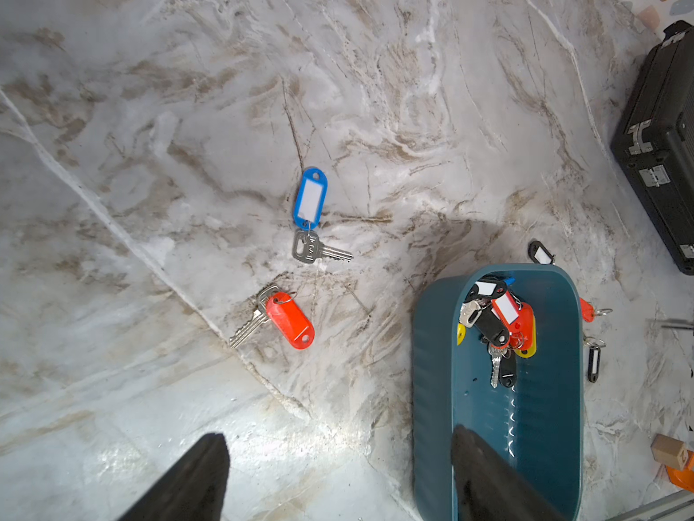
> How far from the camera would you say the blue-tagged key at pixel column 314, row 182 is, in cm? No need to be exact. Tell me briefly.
Approximately 24 cm.
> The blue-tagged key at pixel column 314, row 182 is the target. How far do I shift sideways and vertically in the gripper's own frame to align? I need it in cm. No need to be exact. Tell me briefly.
Move 2 cm left and 4 cm up.
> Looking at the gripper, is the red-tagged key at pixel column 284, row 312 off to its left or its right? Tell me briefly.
Easy: left.
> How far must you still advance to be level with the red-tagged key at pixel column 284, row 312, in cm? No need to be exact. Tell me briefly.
Estimated 13 cm.
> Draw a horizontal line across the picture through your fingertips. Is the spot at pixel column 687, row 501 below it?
Yes.
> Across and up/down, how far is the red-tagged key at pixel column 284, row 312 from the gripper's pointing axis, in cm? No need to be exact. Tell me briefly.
It's 4 cm left and 4 cm down.
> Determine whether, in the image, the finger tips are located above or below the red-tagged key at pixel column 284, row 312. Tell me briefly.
The finger tips appear below the red-tagged key at pixel column 284, row 312 in the image.
